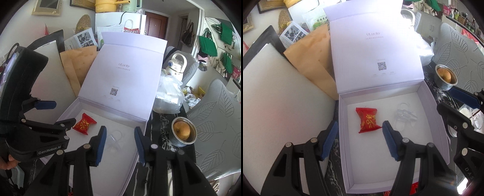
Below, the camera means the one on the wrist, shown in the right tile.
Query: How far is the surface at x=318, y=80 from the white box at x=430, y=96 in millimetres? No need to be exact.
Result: 280 mm
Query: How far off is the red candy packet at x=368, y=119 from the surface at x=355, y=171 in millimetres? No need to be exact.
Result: 116 mm
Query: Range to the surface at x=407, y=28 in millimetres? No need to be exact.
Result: 175 mm
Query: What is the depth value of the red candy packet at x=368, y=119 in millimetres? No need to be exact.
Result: 181 mm
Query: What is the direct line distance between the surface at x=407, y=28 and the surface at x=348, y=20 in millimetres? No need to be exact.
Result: 161 mm
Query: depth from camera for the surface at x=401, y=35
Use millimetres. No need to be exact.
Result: 179 mm
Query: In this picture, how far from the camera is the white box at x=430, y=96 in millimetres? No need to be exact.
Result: 178 mm
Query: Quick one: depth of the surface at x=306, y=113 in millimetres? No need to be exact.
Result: 164 mm
